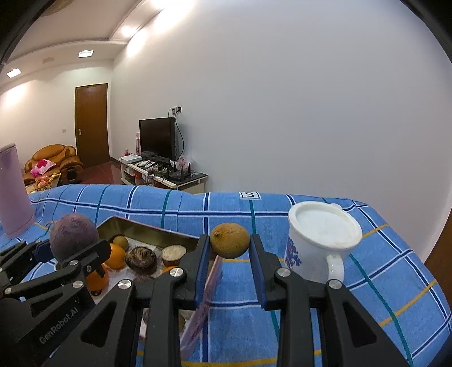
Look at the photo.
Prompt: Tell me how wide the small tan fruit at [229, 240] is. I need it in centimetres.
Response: around 2.6 cm

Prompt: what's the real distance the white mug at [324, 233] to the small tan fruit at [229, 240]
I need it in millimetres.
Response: around 122 mm

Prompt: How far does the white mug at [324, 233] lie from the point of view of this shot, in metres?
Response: around 0.168 m

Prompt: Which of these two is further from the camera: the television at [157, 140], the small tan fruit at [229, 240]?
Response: the television

